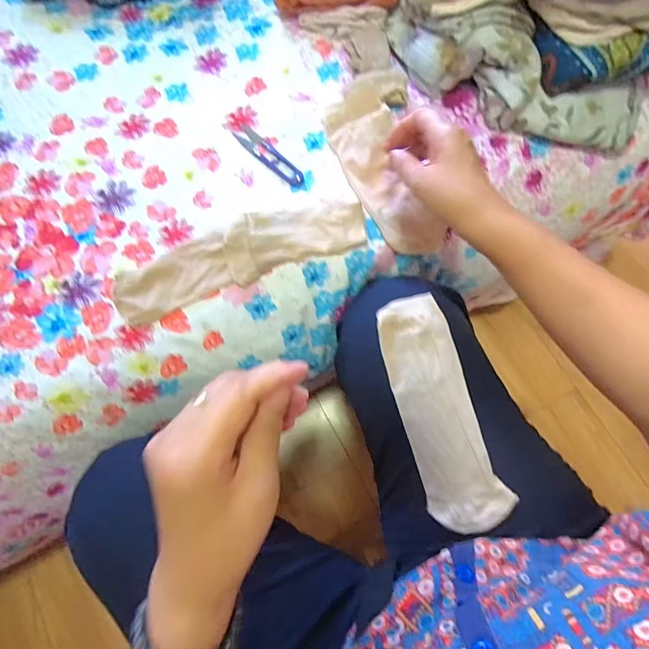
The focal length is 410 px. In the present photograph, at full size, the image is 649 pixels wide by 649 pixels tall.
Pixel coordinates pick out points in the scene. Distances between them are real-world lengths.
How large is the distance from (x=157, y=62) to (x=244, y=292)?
11.98 inches

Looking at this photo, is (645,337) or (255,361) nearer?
(645,337)

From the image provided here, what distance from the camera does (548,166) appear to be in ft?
1.577

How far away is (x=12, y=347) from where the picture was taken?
1.358ft

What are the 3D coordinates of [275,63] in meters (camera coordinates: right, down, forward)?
(-0.059, -0.314, 0.488)

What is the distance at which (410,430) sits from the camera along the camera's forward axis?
15.31 inches

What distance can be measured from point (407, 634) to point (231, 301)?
1.087 ft

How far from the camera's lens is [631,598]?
0.227 meters

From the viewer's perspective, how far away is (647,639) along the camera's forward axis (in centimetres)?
20.6

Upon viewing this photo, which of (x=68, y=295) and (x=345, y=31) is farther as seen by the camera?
(x=345, y=31)

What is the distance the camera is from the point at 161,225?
0.445 m

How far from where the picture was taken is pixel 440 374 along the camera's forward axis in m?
0.380

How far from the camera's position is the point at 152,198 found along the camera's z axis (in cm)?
45.0

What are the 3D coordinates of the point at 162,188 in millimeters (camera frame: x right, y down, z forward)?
(-181, -153, 454)

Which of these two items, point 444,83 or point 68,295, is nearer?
point 68,295

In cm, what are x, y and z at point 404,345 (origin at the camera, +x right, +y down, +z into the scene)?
(7.6, 2.0, 38.8)

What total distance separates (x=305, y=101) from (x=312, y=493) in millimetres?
706

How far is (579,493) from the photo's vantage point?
426mm

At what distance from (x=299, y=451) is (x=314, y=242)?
1.813ft

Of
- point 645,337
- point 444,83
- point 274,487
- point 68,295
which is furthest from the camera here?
point 444,83

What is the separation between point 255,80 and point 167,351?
0.335 metres

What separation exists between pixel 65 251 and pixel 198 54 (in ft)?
0.931

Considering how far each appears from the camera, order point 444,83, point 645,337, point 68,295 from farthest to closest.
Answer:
point 444,83
point 68,295
point 645,337
